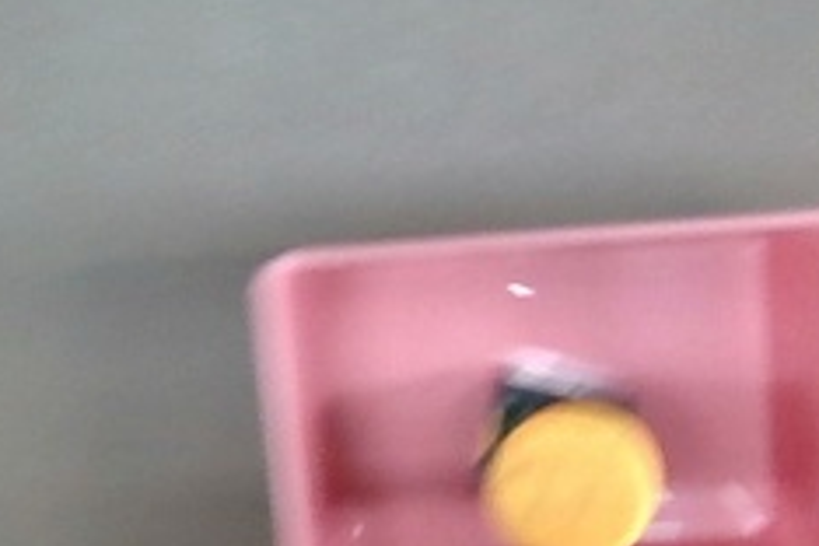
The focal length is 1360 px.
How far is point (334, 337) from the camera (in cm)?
38.8
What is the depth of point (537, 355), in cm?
39.0
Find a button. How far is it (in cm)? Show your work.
Pixel: (575, 484)
Endpoints: (499, 537), (654, 434)
Size in pixels = √((654 − 499)² + (537 − 434)²) = 186 px
Real size ≈ 4.3 cm
Distance from the camera = focal length × real size ÷ size in pixels = 1360 × 4.3 ÷ 186 = 31.4 cm
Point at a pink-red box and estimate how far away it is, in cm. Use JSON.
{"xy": [404, 456], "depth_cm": 39.6}
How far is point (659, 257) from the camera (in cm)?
38.5
